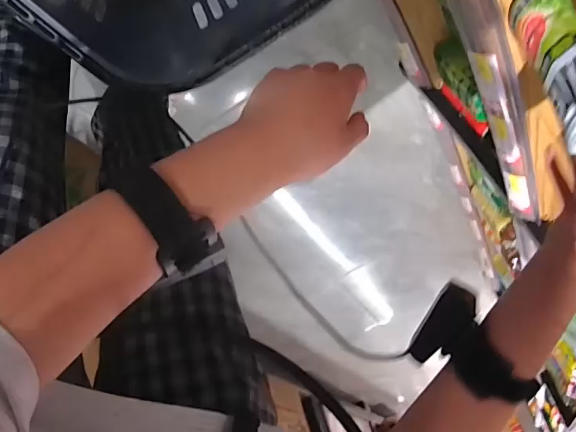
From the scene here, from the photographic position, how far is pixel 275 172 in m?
0.270

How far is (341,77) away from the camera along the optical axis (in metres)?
0.316

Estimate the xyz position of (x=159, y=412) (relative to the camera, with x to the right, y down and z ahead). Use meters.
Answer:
(-0.099, 0.157, 0.352)

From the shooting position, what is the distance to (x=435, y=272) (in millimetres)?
1714

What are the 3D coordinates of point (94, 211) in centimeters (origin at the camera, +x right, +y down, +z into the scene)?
(-9.8, -0.1, 23.2)

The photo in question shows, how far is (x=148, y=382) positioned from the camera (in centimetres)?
42.2

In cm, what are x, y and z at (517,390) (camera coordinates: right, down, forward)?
(17.7, 13.6, 32.6)

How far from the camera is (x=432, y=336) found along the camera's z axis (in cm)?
36.4

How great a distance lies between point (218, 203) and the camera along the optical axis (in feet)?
0.824

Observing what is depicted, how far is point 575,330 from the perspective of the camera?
83.6cm

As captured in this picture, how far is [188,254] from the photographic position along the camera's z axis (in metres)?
0.256

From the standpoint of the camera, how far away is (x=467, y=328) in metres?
0.360
